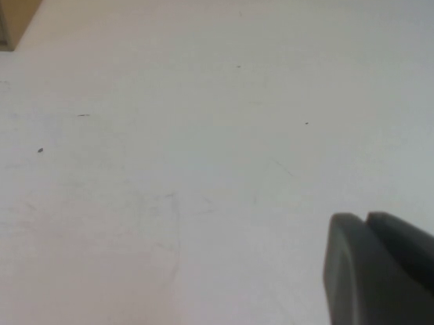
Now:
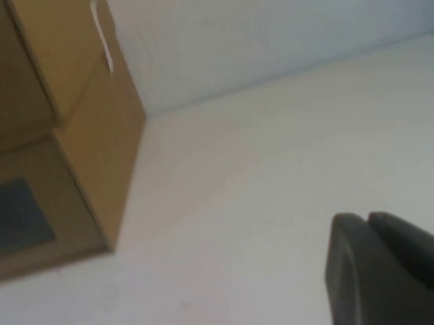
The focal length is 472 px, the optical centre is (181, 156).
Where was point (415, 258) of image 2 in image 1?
on the gripper
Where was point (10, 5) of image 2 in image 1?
out of view
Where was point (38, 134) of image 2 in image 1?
out of view
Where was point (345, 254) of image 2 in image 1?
on the gripper
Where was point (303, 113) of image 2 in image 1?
out of view
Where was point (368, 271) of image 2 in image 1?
on the gripper
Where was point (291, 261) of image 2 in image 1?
[212, 116]
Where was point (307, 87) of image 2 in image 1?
out of view
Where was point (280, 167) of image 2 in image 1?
[222, 25]
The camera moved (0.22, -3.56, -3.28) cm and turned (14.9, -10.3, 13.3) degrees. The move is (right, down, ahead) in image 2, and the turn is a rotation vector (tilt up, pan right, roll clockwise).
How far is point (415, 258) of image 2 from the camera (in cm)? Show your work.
Match in image 1: it moves with the camera, so can't triangulate
Depth ≈ 8.3 cm
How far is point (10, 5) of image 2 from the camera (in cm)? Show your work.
Match in image 1: out of view, so can't triangulate
Depth ≈ 38.9 cm
